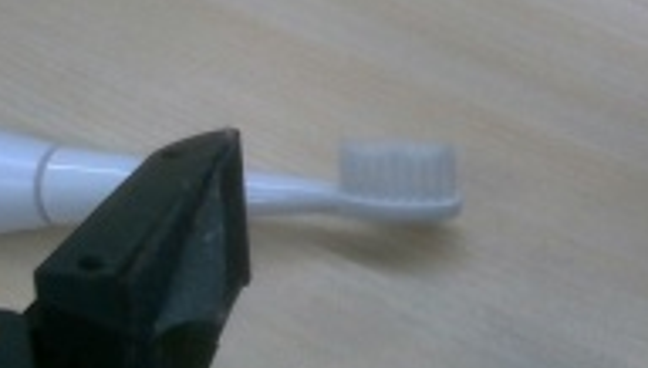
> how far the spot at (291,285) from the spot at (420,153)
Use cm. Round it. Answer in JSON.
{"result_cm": 4}
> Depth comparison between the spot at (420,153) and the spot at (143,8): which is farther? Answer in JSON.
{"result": "spot at (143,8)"}
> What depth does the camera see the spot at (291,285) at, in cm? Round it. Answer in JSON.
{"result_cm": 16}
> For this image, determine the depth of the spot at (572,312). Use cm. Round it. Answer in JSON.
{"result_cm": 14}
